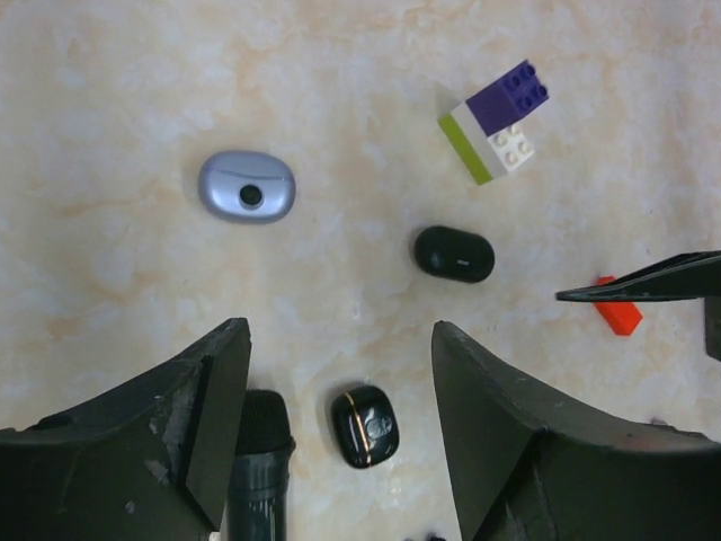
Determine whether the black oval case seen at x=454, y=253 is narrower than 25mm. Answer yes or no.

No

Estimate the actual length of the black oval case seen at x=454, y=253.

65mm

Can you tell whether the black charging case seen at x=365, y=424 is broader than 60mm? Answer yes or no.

No

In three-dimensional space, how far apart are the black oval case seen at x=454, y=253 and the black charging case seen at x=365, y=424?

139mm

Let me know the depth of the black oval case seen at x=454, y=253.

362mm

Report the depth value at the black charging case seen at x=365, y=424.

325mm

